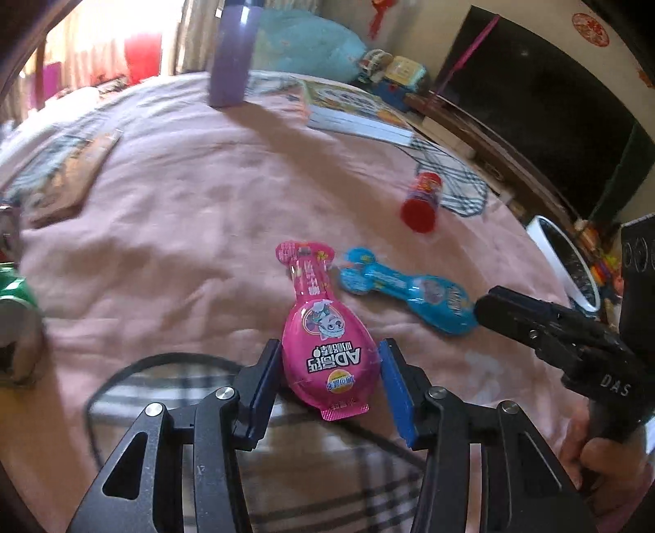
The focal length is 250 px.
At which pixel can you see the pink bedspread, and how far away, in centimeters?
(184,213), 15.2 centimeters

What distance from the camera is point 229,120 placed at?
0.796ft

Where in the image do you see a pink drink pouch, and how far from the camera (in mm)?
[328, 340], 110 mm

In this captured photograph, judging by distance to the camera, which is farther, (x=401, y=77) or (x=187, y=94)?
(x=401, y=77)

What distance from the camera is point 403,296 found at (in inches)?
6.05

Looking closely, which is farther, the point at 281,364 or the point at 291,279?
the point at 291,279

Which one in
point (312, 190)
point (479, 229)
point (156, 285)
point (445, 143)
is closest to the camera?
point (156, 285)

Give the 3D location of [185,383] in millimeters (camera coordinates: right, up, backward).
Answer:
(-69, -49, -99)

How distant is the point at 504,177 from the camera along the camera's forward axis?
0.922 m

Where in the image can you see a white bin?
[565,263]

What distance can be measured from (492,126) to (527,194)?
0.435m

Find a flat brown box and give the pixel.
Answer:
(70,181)

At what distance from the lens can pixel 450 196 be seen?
27.0 cm

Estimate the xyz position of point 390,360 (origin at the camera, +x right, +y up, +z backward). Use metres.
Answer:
(0.025, -0.033, -0.098)

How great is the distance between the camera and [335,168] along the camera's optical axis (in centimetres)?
22.9

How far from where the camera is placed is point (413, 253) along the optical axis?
0.191 meters

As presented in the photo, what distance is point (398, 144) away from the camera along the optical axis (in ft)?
1.035

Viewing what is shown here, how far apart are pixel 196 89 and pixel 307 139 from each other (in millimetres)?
273

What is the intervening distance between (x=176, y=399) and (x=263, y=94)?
42.5 centimetres

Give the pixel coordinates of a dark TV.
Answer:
[553,103]

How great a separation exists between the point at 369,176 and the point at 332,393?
0.208 meters

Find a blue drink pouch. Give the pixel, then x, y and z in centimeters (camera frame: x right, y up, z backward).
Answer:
[414, 289], at (5.2, -0.6, -15.1)

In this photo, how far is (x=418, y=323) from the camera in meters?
0.155
